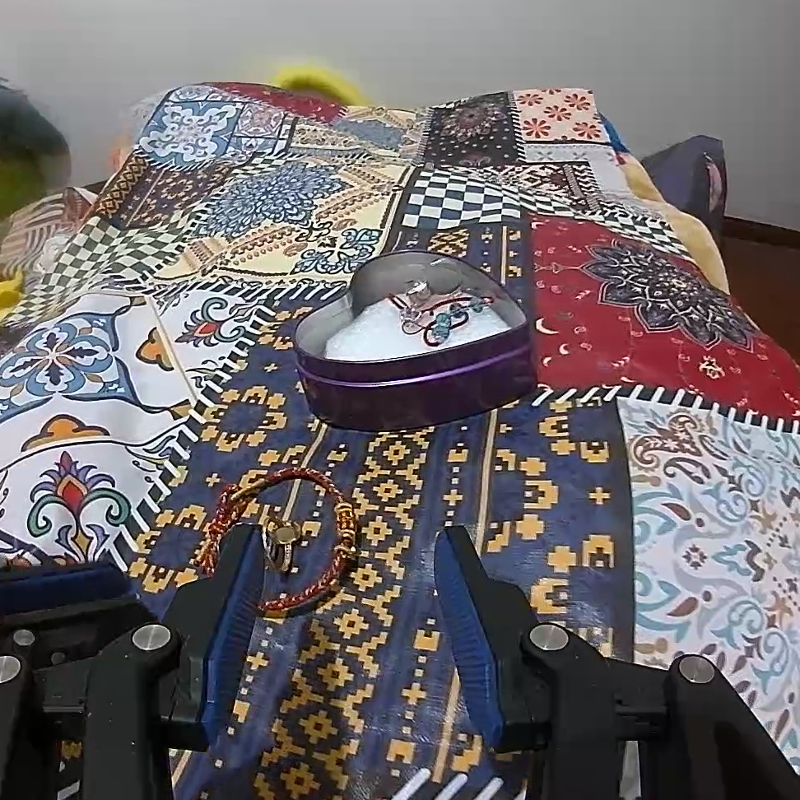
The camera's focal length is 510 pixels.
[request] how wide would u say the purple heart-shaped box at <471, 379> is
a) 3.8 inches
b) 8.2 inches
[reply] a
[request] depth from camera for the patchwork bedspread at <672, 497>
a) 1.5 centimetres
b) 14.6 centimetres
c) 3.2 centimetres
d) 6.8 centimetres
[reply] b
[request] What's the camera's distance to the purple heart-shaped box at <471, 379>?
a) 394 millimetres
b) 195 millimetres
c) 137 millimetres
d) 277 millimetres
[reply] b
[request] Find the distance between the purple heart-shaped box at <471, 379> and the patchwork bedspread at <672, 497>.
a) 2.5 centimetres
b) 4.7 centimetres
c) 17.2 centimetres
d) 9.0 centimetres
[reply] d
